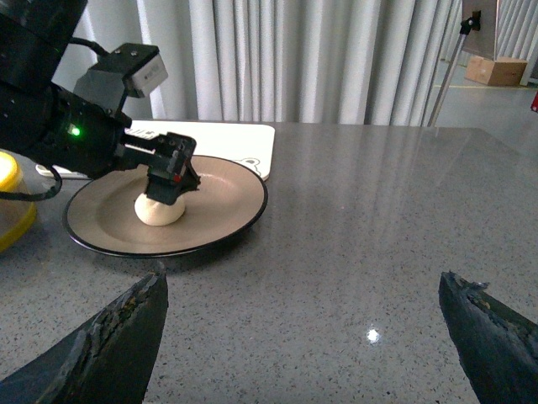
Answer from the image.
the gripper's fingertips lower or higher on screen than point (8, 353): higher
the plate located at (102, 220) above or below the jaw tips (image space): above
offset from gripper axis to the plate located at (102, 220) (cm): 19.3 to the left and 12.8 down
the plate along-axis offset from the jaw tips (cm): 23.4
